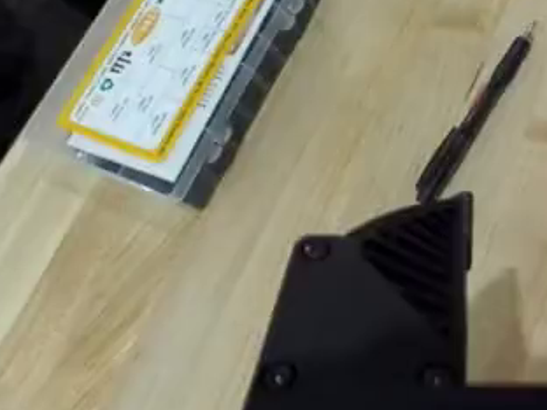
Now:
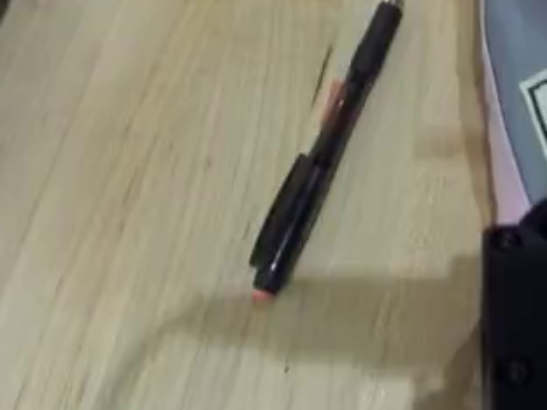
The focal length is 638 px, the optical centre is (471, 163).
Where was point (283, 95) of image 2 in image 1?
[449, 91]
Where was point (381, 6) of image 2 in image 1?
[517, 39]
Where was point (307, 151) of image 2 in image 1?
[458, 125]
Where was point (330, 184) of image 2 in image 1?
[470, 147]
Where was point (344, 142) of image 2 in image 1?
[481, 123]
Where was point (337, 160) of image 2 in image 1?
[476, 133]
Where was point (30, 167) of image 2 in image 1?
[306, 121]
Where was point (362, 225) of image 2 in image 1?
[485, 174]
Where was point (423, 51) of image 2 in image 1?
[540, 70]
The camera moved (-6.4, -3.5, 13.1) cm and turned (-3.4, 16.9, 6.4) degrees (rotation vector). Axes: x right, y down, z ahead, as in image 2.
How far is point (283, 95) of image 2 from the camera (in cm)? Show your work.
Same point in image 1: (449, 91)
Lens distortion: small
Corrected for the turn = (449, 91) rotated by (3.4, -16.9, -6.4) degrees = (241, 61)
Disparity in x = 241 - 283 = -42 px
Pixels from centre = 241 - 471 = -230 px
Depth = (focal length × move right - pixels from centre × move ahead) / disparity = (638 × (-6.4) - (-230) × 13.1) / (-42) = (-4083.2 - (-3013)) / (-42) = -1070.2 / (-42) = 25.5 cm
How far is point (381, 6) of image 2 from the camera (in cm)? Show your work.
Same point in image 1: (517, 39)
Lens distortion: small
Corrected for the turn = (517, 39) rotated by (3.4, -16.9, -6.4) degrees = (309, 1)
Disparity in x = 309 - 381 = -72 px
Pixels from centre = 309 - 471 = -162 px
Depth = (focal length × move right - pixels from centre × move ahead) / disparity = (638 × (-6.4) - (-162) × 13.1) / (-72) = (-4083.2 - (-2122.2)) / (-72) = -1961 / (-72) = 27.2 cm
